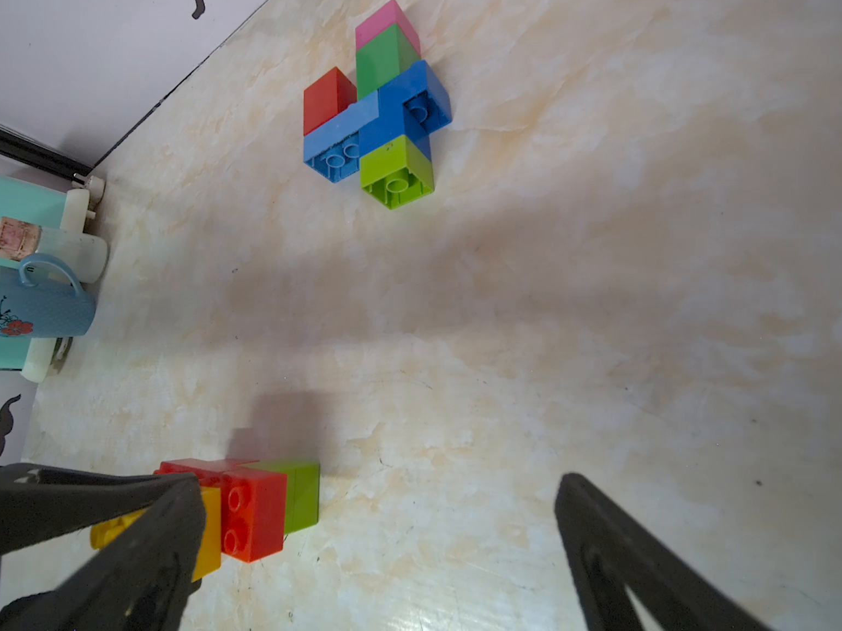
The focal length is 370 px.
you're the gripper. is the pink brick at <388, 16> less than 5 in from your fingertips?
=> Nope
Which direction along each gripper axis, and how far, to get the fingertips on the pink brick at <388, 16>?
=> Right by 0.1 in; up by 5.1 in; forward by 8.4 in
